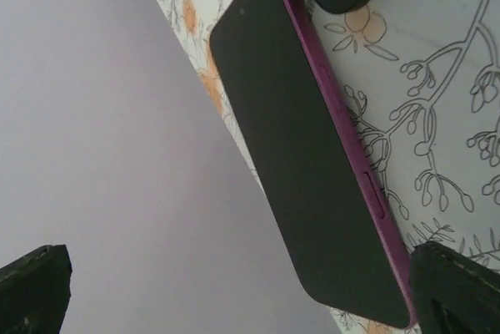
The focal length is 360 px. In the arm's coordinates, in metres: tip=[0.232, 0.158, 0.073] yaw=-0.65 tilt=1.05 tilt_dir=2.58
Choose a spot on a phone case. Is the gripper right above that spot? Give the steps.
Phone case: at (383, 219)
Where the gripper would land: (403, 185)
Error right in the image ≈ -0.001 m
Error up in the image ≈ -0.015 m
Image right, in the arm's axes = (cos(yaw), sin(yaw)) = (cos(-0.65), sin(-0.65)) = (0.796, -0.605)
Image up, in the arm's axes = (-sin(yaw), cos(yaw)) = (0.605, 0.796)
Move = error right × image right + error up × image up = -0.001 × (0.796, -0.605) + (-0.015) × (0.605, 0.796) = (-0.010, -0.011) m
New position = tip + move = (0.232, 0.158) + (-0.010, -0.011) = (0.222, 0.147) m
Length of the move = √((-0.010)² + (-0.011)²) = 0.015 m
Lined up (within 0.02 m)? 0.015 < 0.02, so yes
